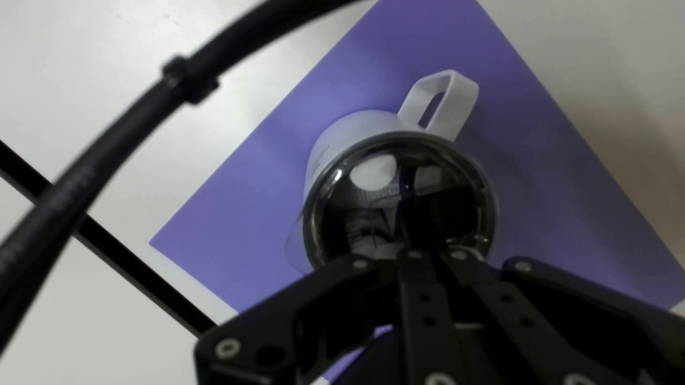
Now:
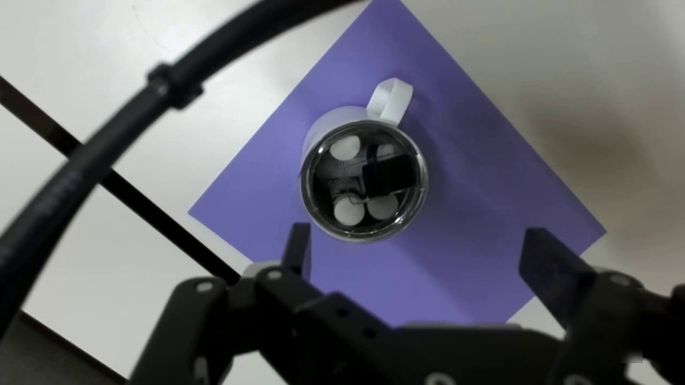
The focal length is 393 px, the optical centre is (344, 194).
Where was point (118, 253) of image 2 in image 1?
[60, 295]
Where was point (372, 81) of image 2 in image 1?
[404, 78]
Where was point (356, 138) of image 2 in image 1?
[391, 158]
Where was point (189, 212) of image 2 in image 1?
[152, 241]
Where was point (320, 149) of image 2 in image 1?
[336, 175]
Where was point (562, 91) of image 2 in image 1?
[659, 99]
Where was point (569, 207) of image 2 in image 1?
[654, 251]
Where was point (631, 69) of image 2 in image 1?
out of view
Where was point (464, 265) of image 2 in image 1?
hidden
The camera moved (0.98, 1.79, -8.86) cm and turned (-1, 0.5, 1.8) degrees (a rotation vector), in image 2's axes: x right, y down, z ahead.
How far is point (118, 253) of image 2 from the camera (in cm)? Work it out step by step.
Same point in image 1: (60, 295)
Lens distortion: small
With the camera's turn undone = (60, 295) rotated by (1, -0.5, -1.8) degrees = (59, 297)
Parallax in x = 59 − 118 = -59 px
Pixels from centre = 59 − 344 = -285 px
Depth = (focal length × move right − pixels from centre × move ahead) / parallax = (393 × 0.98 − (-285) × (-8.86)) / (-59) = (385.14 − 2525.1) / (-59) = -2139.96 / (-59) = 36.3 cm
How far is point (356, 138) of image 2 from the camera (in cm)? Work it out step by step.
Same point in image 1: (391, 158)
Lens distortion: small
With the camera's turn undone = (391, 158) rotated by (1, -0.5, -1.8) degrees = (386, 150)
Parallax in x = 386 − 356 = 30 px
Pixels from centre = 386 − 344 = 42 px
Depth = (focal length × move right − pixels from centre × move ahead) / parallax = (393 × 0.98 − 42 × (-8.86)) / 30 = (385.14 − (-372.12)) / 30 = 757.26 / 30 = 25.2 cm
